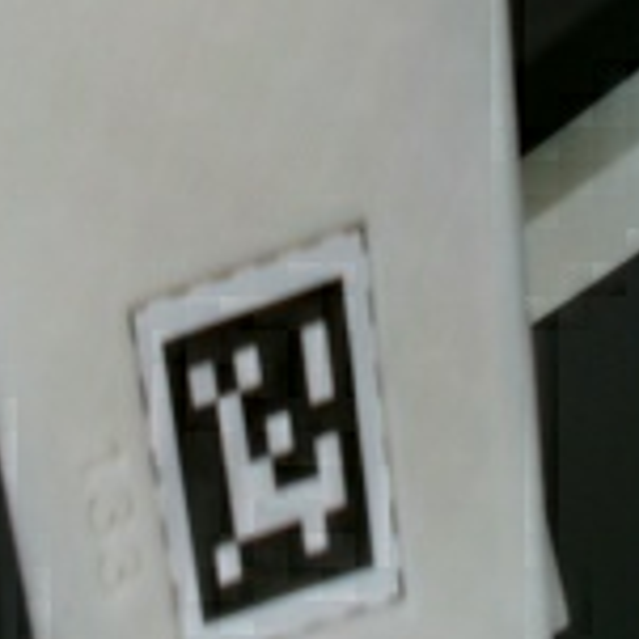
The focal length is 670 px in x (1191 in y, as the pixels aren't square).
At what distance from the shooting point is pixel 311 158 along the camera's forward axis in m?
0.07

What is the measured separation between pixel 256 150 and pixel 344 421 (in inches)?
0.74

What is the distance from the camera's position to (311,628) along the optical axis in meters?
0.08

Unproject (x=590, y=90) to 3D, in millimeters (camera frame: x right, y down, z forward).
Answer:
(96, -46, 239)

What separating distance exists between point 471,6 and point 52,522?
0.05 m

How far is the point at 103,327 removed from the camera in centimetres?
6.9

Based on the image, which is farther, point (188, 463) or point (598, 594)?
point (598, 594)

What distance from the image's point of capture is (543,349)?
26.3 cm

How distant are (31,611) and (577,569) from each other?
259 mm

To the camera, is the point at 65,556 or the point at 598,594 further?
the point at 598,594

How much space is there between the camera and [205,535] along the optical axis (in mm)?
73

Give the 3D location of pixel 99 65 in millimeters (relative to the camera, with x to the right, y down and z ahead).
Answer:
(-22, -14, 64)

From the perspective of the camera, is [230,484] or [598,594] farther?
[598,594]

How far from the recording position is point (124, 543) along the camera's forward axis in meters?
0.07

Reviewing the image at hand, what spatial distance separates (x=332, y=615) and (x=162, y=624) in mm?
19

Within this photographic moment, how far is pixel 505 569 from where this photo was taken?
0.248 feet

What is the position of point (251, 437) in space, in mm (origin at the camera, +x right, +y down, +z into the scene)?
(-7, 7, 72)

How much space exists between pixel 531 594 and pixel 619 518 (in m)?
0.23

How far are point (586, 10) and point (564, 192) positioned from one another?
4.0 cm

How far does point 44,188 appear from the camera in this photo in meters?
0.07

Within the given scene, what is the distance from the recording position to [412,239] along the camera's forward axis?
69mm
